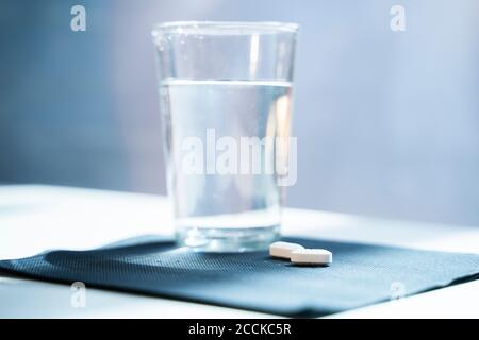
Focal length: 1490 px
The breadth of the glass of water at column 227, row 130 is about 5.6 centimeters.
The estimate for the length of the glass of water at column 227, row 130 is 10.2 centimeters.
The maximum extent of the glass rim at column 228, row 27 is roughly 6.5 centimeters.
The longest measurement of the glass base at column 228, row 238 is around 4.5 centimeters.
